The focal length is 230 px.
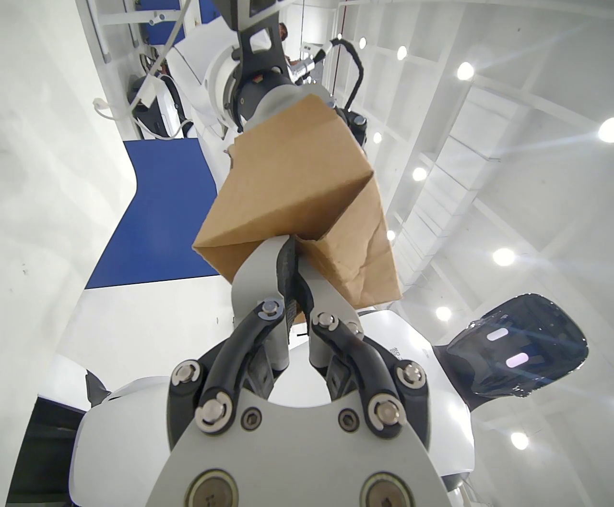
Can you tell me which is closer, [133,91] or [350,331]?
[350,331]

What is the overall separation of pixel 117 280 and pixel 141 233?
11.93 inches

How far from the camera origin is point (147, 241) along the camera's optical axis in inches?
40.43

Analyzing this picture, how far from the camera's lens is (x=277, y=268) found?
0.107 meters

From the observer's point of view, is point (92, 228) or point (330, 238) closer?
point (330, 238)

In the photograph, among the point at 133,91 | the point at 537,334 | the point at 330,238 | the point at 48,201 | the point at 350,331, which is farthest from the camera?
the point at 133,91

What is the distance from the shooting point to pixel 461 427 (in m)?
0.344

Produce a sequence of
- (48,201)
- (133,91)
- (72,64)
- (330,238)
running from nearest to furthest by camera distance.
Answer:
(330,238), (48,201), (72,64), (133,91)

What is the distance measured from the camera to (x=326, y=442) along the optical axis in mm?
54

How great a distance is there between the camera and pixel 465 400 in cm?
42.5

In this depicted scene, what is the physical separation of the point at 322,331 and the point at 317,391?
326 mm

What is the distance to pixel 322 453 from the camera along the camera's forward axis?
0.052 meters

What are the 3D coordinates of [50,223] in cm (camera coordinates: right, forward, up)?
(-33.0, 28.2, 4.8)

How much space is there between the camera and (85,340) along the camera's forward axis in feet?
4.066

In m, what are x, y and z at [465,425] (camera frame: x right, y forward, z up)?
(0.270, 0.350, -0.269)

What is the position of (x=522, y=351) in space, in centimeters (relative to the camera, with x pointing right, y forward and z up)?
(40.2, 38.4, -16.4)

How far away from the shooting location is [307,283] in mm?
111

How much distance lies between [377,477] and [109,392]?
121.4 cm

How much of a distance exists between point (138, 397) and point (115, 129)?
51.4 cm

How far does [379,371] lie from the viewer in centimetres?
6.7

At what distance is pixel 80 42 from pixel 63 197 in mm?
283

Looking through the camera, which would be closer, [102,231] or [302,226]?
[302,226]

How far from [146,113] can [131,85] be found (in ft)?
1.076
